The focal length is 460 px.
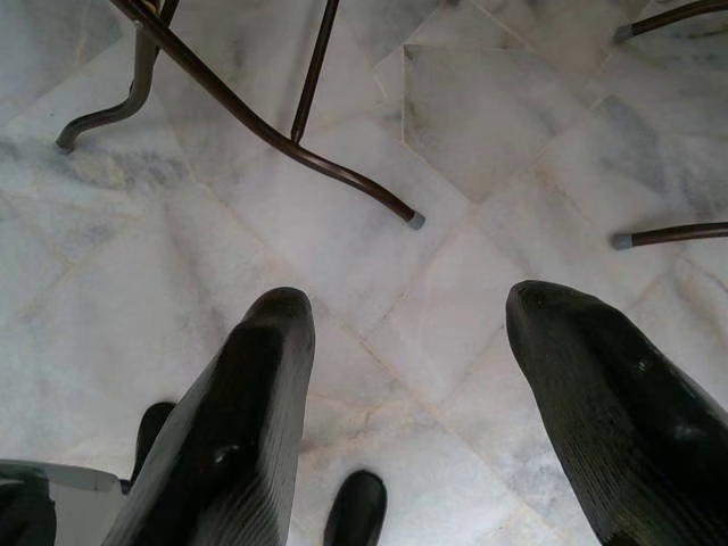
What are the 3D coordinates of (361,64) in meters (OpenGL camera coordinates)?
(-0.004, 0.385, -0.842)

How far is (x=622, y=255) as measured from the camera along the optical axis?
73.2 cm

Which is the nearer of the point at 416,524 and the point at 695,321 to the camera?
the point at 416,524

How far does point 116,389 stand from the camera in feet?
2.243

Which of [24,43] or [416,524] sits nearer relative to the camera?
[416,524]

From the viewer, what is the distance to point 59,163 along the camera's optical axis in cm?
79.8

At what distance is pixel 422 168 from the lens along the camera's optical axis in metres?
0.779

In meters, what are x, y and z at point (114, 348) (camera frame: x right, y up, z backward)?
(-0.381, -0.116, -0.701)

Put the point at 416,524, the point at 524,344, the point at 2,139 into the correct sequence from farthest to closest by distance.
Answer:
the point at 2,139 → the point at 416,524 → the point at 524,344

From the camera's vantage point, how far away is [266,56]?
2.789ft

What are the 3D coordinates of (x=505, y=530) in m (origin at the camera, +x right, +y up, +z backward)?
(0.193, -0.350, -0.622)

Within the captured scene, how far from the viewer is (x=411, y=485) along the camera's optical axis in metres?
0.637

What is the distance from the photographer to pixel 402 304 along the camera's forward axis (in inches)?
27.99

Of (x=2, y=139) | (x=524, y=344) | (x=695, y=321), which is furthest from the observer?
(x=2, y=139)

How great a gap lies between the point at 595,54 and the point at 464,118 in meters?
0.294

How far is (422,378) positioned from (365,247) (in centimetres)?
22.2

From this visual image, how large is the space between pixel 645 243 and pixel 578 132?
236 mm

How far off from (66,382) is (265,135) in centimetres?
47.6

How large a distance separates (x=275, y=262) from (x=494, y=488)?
0.461 metres

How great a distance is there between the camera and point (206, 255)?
0.740 metres

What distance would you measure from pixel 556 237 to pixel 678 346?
9.43 inches

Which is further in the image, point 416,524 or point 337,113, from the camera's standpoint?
point 337,113

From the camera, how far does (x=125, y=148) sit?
80.0cm
